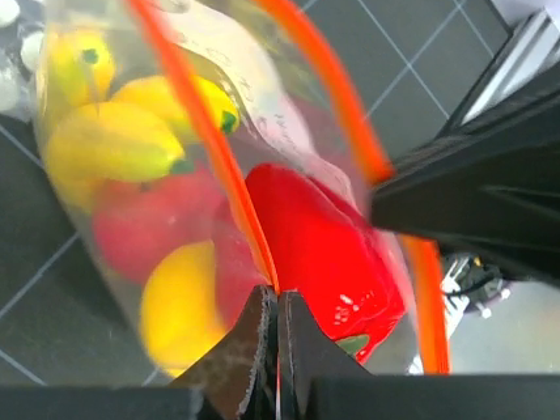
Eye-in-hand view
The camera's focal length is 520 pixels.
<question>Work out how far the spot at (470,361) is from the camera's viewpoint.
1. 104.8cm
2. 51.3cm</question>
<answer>2</answer>
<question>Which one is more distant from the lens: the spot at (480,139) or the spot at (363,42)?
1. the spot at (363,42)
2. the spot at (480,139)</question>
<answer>1</answer>
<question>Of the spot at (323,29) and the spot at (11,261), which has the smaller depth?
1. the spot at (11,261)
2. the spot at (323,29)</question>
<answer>1</answer>
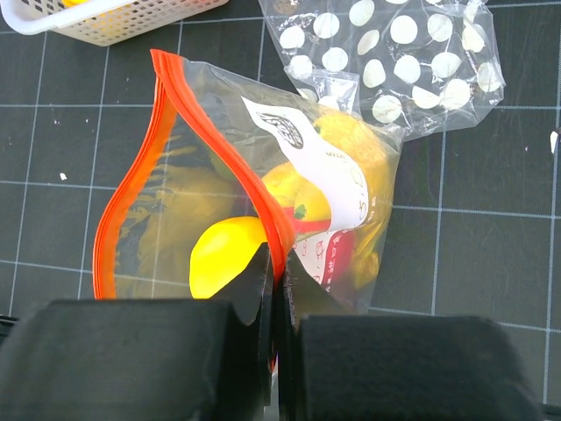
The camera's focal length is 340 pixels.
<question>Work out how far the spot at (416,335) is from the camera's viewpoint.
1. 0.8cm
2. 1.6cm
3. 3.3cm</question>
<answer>3</answer>
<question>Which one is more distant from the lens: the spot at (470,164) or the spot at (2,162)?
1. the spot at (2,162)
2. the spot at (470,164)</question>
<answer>1</answer>
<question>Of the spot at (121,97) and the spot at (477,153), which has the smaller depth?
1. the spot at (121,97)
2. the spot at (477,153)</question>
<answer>2</answer>
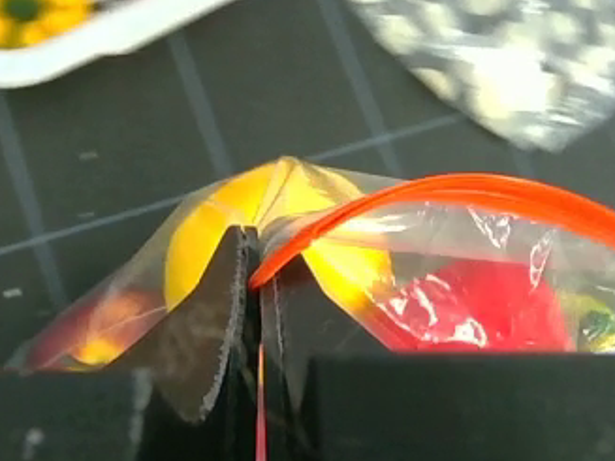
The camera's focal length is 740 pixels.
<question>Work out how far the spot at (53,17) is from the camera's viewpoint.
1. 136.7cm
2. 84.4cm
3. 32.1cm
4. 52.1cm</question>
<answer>3</answer>
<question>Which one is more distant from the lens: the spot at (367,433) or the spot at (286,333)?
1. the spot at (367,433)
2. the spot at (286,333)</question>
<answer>2</answer>
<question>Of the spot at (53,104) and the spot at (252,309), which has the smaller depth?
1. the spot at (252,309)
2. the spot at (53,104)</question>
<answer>1</answer>
